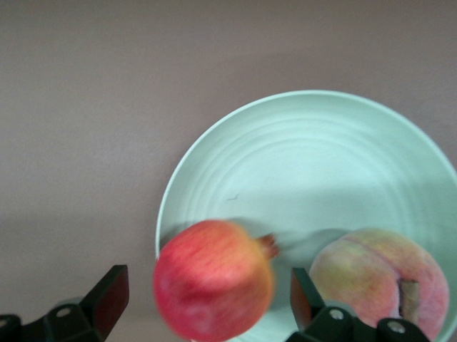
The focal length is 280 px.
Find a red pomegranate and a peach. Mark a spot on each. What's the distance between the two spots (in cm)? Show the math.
Red pomegranate: at (214, 286), depth ~ 16.3 cm
Peach: at (379, 281), depth ~ 16.4 cm
Difference in the image plane ~ 9.9 cm
Depth difference = 16.4 - 16.3 = 0.1 cm
Total distance = sqrt(difference in the image plane**2 + depth difference**2) = sqrt(9.9**2 + 0.1**2) = 9.9 cm
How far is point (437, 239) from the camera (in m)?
0.212
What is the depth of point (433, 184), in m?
0.210
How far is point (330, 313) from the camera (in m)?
0.104
